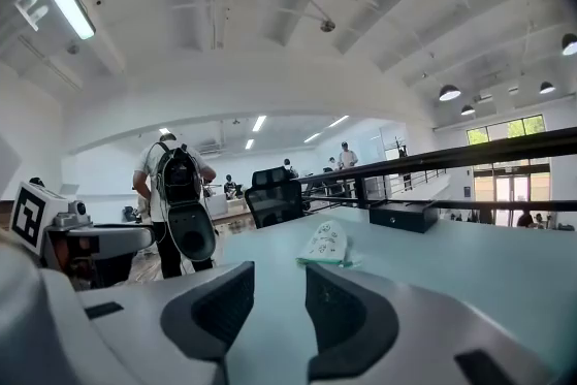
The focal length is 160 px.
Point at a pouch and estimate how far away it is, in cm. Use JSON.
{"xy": [325, 242], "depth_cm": 46.0}
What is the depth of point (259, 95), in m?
2.351
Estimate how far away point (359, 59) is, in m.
3.016
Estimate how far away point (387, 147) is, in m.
4.482
